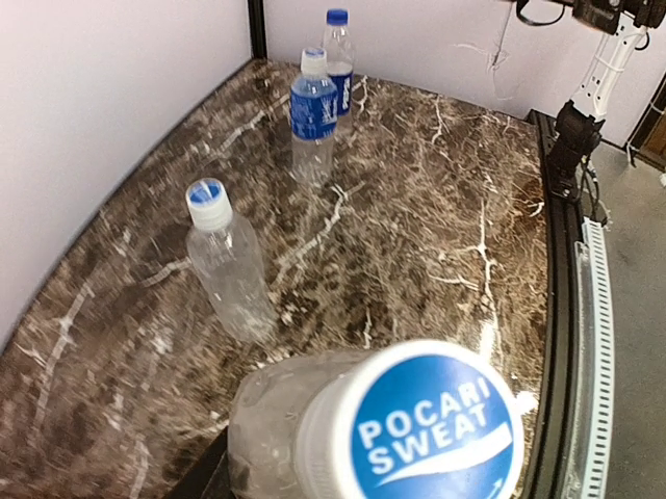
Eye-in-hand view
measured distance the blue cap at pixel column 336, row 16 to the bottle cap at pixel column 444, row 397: 51.4 cm
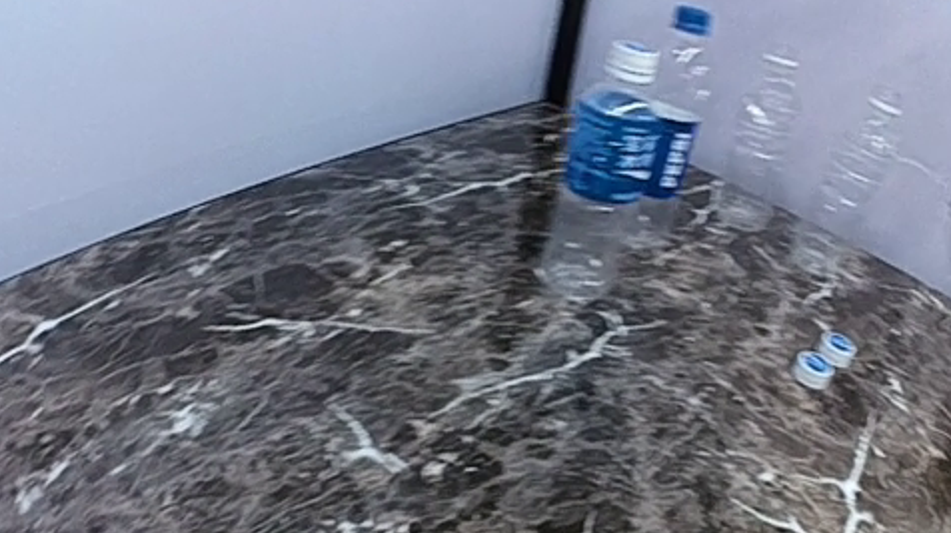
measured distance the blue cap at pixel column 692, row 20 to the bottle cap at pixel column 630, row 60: 11.7 cm
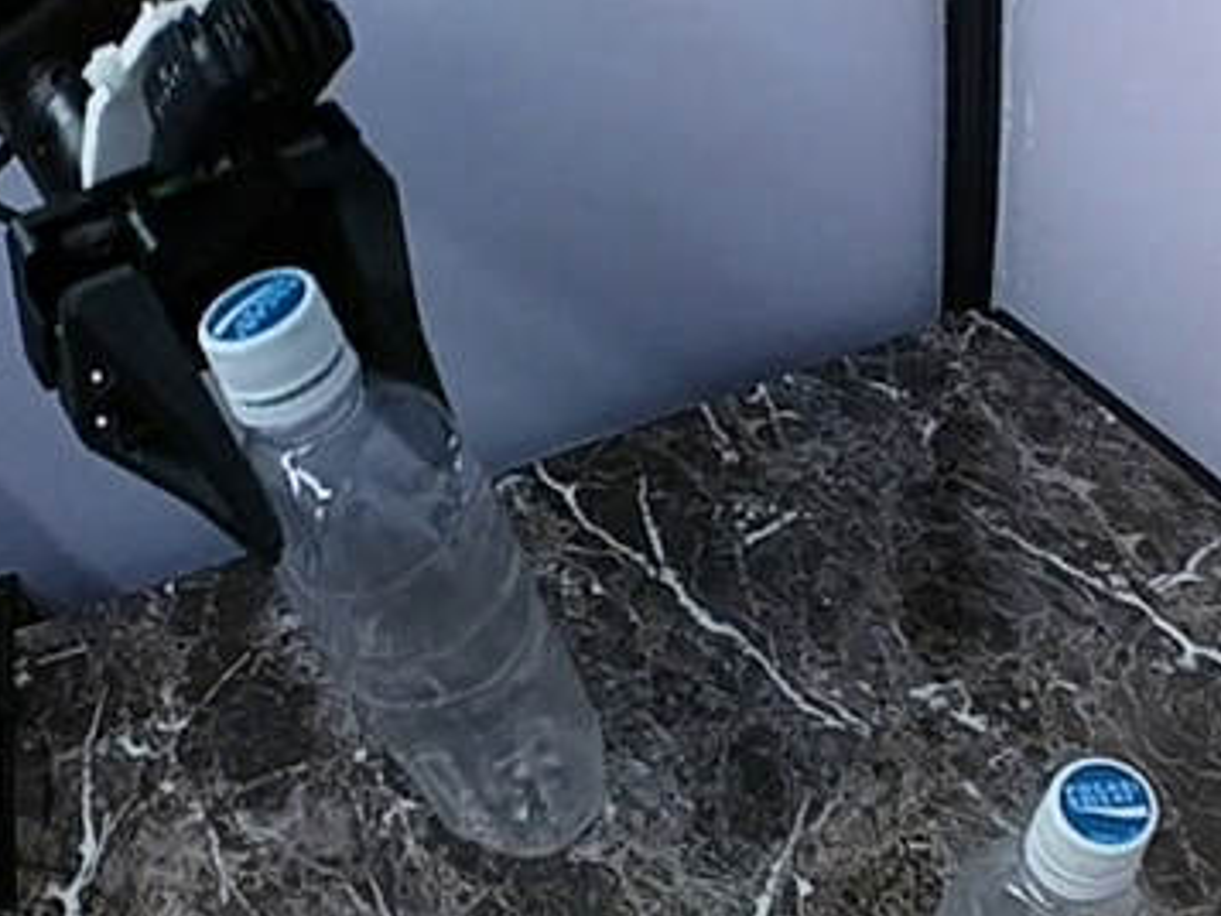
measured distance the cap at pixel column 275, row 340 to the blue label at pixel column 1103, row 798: 22.4 cm
